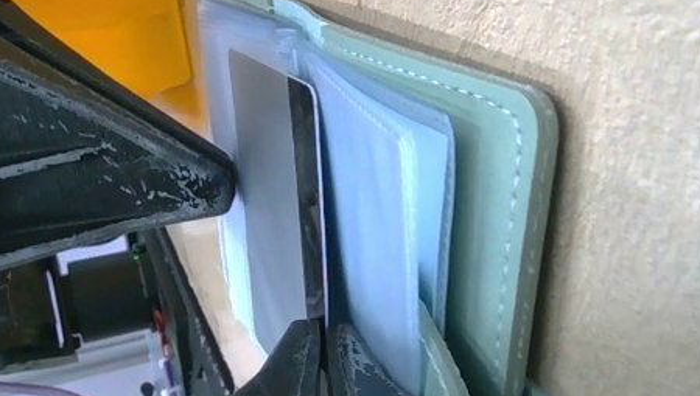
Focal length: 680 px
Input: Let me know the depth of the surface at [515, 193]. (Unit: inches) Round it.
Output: ~3 in
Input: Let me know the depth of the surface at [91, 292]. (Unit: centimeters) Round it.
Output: ~48 cm
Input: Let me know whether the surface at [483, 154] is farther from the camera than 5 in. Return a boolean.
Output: false
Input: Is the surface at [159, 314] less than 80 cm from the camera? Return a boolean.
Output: true
